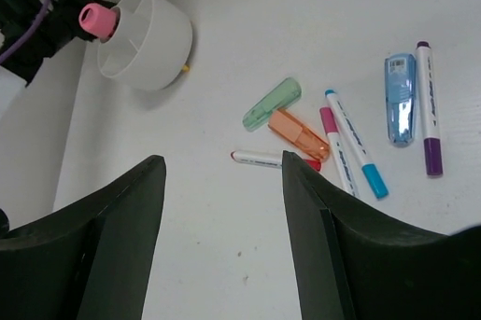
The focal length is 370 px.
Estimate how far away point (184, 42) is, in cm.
56.1
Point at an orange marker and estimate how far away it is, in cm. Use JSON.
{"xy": [283, 124], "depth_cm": 41.5}
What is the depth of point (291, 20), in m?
0.47
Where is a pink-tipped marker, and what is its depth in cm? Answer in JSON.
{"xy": [98, 20], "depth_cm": 51.4}
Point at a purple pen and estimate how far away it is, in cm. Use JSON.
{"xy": [426, 88], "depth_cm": 32.4}
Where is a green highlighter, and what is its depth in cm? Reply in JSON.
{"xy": [285, 94], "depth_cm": 43.0}
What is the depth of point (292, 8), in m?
0.47
